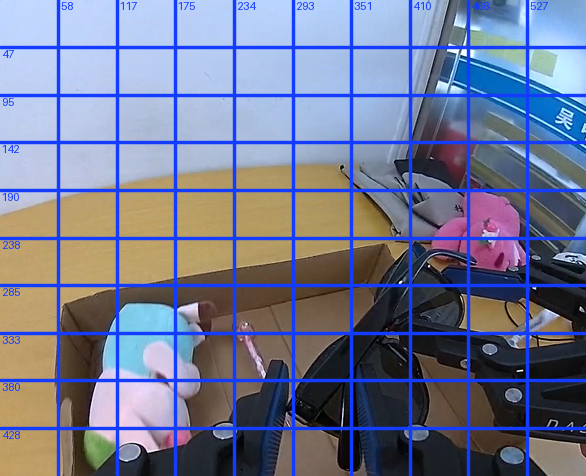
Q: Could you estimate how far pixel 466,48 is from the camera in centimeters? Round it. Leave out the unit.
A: 75
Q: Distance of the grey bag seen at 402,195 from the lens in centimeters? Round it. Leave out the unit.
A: 72
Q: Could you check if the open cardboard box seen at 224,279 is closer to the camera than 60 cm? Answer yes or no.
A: yes
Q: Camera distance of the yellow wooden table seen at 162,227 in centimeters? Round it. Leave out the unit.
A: 57
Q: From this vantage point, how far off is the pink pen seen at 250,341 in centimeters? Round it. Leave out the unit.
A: 38
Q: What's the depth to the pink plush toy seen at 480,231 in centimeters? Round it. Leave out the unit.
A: 52
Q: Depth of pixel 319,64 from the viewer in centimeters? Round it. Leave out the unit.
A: 70
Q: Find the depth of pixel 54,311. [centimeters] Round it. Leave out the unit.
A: 39
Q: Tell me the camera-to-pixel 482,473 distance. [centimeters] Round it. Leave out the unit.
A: 5
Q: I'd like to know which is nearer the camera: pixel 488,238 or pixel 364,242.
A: pixel 488,238
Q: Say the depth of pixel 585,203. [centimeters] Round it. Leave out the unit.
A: 54
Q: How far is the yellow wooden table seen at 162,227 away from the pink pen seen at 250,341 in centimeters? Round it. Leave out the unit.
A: 31
